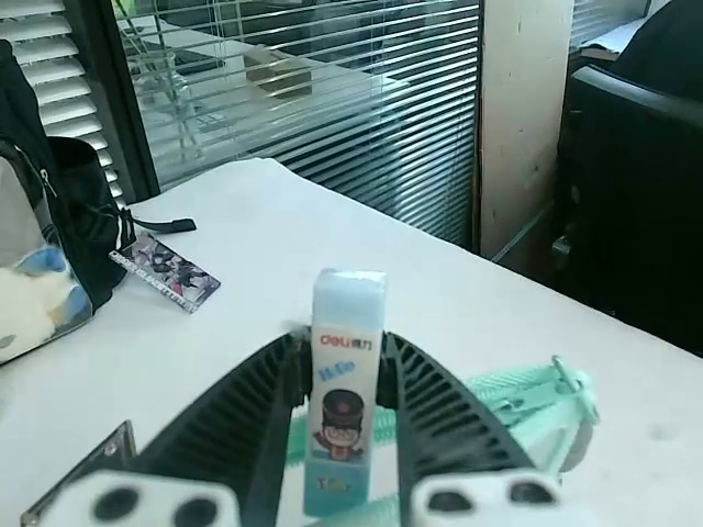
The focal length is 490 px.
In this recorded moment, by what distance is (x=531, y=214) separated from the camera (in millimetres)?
1379

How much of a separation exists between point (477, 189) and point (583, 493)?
89.0cm

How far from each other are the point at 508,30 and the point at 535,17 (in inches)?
4.82

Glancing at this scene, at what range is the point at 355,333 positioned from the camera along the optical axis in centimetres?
12.4

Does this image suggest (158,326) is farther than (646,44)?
No

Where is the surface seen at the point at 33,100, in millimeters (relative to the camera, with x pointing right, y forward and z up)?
(-279, 420, 139)

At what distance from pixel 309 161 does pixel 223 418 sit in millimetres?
838

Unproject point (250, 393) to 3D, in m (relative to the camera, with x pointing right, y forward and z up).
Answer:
(-0.024, 0.106, -0.028)

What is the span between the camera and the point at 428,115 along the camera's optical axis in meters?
1.097

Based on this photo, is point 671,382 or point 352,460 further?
point 671,382

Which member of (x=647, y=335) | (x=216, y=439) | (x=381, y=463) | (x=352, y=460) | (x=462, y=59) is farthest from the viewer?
(x=462, y=59)

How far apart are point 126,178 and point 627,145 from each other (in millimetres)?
603

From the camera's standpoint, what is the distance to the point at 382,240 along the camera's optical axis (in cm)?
58.3

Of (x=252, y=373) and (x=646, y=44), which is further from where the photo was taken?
(x=646, y=44)

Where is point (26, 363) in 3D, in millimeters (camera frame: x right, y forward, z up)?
(-289, 427, -86)

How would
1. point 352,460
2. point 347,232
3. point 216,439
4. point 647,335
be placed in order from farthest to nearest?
point 347,232
point 647,335
point 352,460
point 216,439

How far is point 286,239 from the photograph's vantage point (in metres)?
0.586

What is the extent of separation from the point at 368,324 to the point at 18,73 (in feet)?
1.440

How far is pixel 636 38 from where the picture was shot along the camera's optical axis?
2.206ft

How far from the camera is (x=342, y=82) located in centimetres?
89.4

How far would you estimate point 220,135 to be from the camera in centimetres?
76.0

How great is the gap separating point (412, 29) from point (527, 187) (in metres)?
0.549

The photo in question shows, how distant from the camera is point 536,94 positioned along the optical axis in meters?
1.219
